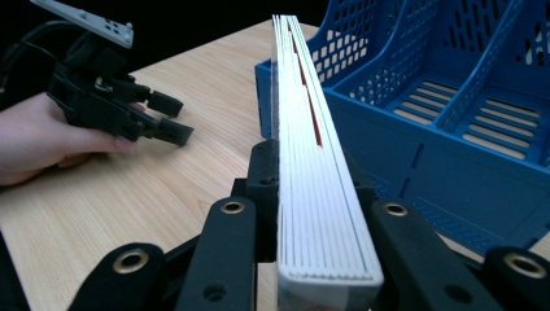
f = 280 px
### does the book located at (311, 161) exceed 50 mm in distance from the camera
Yes

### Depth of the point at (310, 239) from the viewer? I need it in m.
0.062 m

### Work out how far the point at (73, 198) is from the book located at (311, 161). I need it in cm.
29.0 cm

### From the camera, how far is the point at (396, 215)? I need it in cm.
7.3 cm

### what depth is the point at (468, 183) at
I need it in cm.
19.0 cm

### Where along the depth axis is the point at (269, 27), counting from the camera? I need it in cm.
61.2 cm

